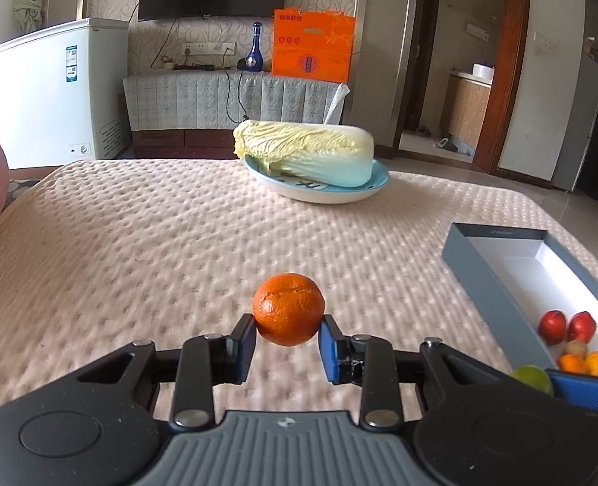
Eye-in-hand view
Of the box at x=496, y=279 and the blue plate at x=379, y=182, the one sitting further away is the blue plate.
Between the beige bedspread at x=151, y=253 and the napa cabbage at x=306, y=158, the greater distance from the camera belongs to the napa cabbage.
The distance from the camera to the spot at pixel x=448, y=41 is one hundred seven inches.
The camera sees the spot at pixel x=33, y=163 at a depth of fifty-three inches.
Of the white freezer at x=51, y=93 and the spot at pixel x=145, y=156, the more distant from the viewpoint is the spot at pixel x=145, y=156.
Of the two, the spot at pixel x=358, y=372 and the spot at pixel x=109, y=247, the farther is the spot at pixel x=109, y=247.
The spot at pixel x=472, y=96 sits one hundred four inches from the camera.
